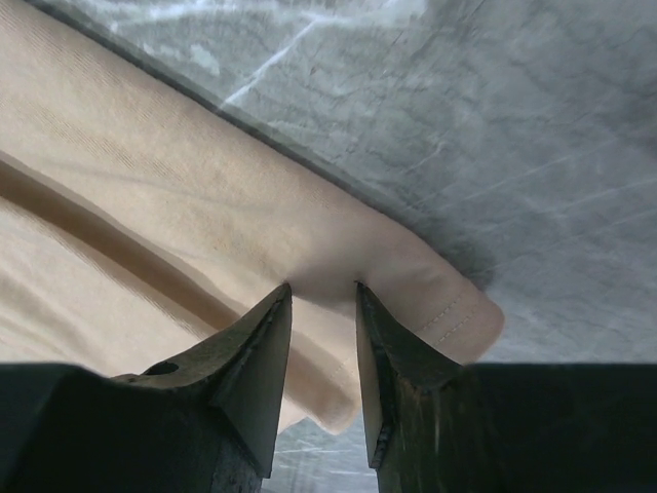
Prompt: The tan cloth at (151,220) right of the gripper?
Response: Nope

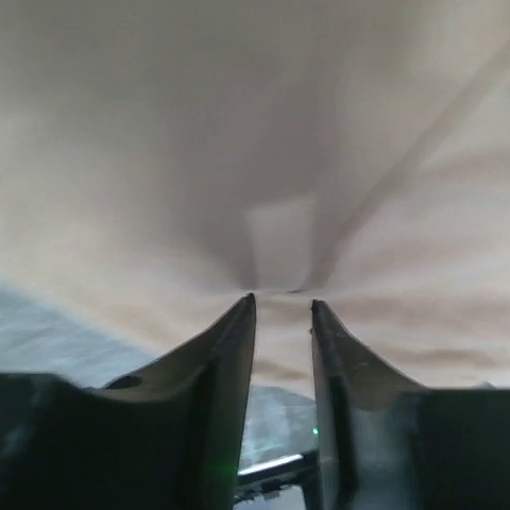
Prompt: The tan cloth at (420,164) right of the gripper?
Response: Yep

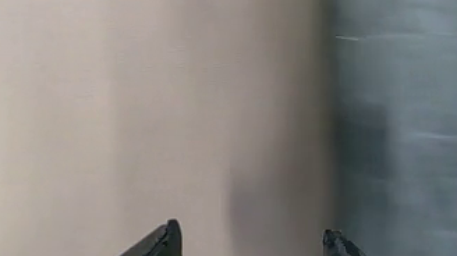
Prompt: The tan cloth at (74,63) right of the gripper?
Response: Nope

